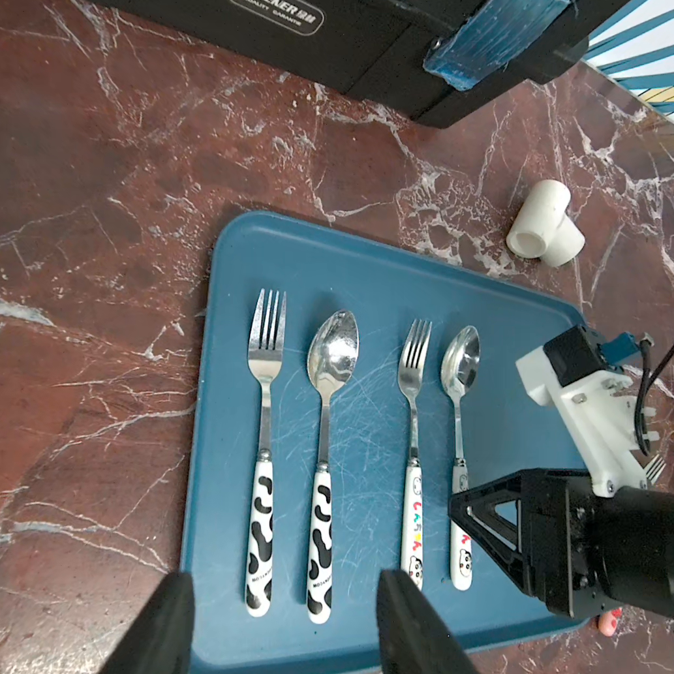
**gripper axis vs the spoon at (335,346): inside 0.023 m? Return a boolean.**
false

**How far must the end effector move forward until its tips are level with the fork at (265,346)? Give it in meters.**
0.187 m

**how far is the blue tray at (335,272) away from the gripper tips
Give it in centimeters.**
24.3 cm

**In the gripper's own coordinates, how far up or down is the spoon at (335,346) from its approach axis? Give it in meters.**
0.043 m down

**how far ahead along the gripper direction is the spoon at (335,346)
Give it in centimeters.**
18.9 cm

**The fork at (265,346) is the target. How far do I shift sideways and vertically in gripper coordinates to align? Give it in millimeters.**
12 mm left, 42 mm down

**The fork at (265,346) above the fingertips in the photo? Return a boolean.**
true

